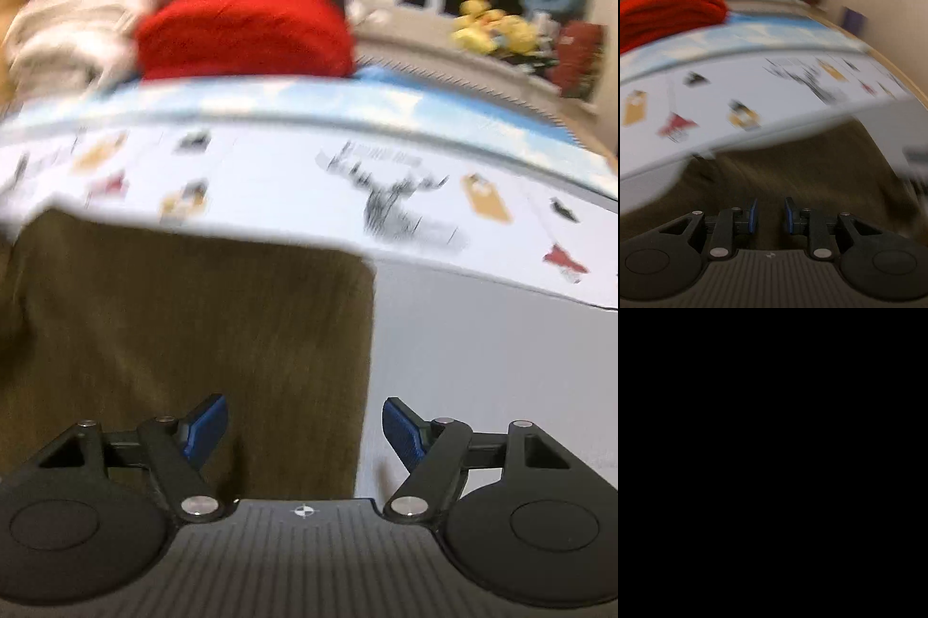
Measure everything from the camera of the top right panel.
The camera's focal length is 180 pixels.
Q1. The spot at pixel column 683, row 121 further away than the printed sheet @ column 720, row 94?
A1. No.

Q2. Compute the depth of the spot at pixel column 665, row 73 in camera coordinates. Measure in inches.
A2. 15.1 inches.

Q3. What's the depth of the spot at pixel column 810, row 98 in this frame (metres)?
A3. 0.412 metres.

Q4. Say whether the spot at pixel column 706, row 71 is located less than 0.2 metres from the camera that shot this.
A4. No.

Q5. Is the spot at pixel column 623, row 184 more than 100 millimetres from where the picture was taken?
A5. Yes.

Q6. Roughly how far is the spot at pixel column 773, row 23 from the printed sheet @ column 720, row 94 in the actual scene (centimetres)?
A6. 69.1 centimetres.

